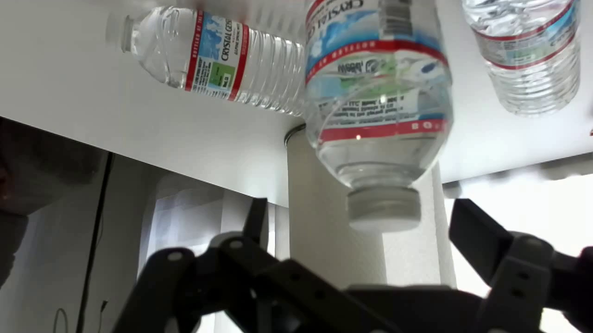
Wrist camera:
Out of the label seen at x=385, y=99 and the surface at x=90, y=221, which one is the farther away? The surface at x=90, y=221
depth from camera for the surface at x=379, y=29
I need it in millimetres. 147 mm
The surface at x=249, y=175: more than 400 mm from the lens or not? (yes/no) Yes
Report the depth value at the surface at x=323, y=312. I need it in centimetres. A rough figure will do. 8 cm
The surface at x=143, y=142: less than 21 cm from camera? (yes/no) No
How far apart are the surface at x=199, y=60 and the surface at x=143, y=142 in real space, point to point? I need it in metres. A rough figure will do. 0.30 m
